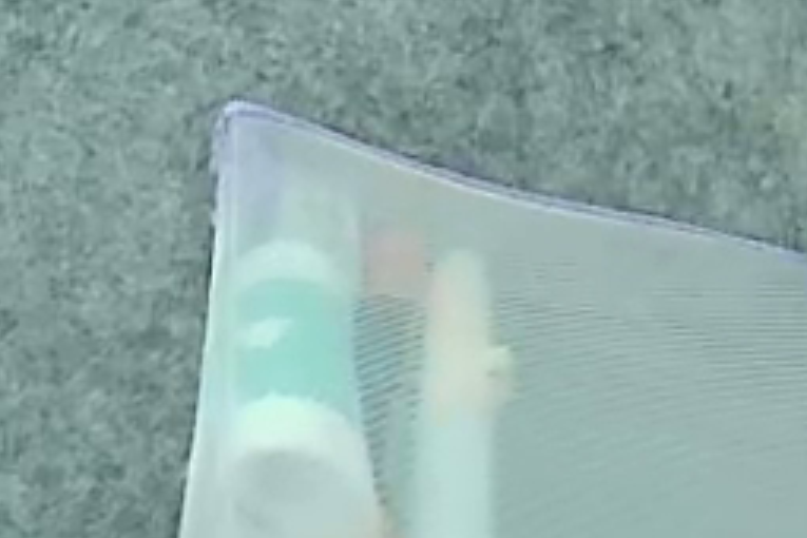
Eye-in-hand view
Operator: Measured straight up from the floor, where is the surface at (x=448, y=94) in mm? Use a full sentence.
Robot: Relative to the floor, the height of the surface at (x=448, y=94) is 0 millimetres.
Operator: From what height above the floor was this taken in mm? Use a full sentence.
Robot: The lens's height over the floor is 266 millimetres.
